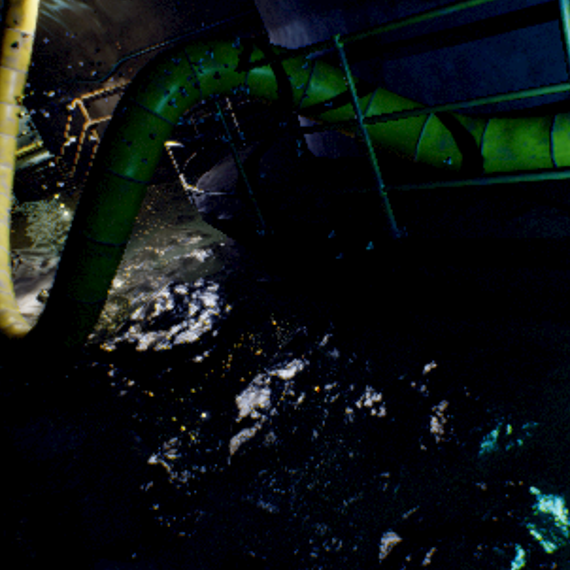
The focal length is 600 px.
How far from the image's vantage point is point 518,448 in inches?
121

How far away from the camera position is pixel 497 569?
7.65 feet

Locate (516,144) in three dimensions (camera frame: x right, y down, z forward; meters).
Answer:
(1.50, -0.93, 3.89)

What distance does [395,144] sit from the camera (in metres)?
4.35

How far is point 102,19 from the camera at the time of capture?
11.8 m

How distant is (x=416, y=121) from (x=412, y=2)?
105 cm

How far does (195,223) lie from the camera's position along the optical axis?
8512mm

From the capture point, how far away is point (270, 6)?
5507 millimetres

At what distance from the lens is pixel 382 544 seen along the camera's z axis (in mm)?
2835

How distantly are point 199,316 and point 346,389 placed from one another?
6.79 feet

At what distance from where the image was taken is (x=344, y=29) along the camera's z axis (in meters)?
5.03

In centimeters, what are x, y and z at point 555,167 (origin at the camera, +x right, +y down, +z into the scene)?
(172, -77, 381)

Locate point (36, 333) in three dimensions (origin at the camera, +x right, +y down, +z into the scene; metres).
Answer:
(-1.99, 0.36, 4.86)

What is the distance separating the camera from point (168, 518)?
3.48 meters
